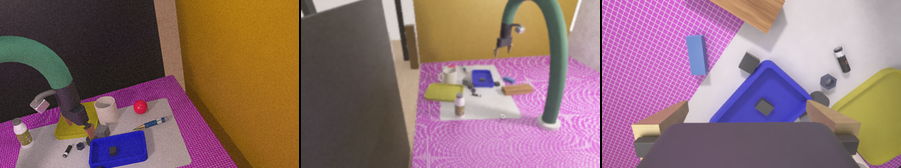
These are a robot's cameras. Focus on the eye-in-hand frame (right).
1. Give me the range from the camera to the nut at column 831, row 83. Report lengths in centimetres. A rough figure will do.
about 34 centimetres
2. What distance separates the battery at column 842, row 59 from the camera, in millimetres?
about 320 millimetres
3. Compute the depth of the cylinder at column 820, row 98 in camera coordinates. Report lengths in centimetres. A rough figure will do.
about 34 centimetres
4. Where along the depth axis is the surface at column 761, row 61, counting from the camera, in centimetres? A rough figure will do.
about 33 centimetres
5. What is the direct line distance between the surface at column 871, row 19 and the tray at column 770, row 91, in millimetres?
about 221 millimetres
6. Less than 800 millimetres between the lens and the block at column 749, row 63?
yes
